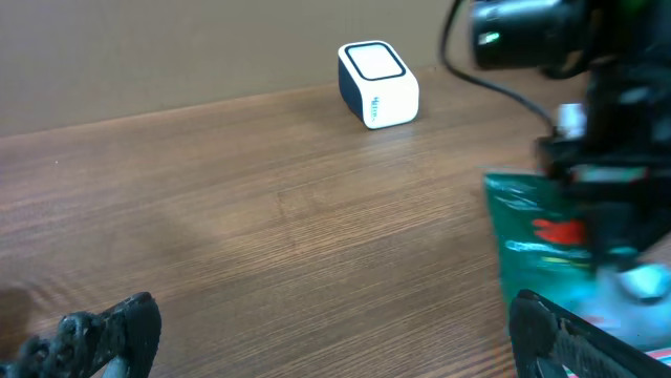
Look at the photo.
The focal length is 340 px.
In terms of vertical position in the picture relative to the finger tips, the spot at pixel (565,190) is further up.
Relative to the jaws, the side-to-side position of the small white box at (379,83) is 5.6 centimetres right.
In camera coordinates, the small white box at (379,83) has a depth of 46.2 centimetres.
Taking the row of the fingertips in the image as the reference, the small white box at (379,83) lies above it.
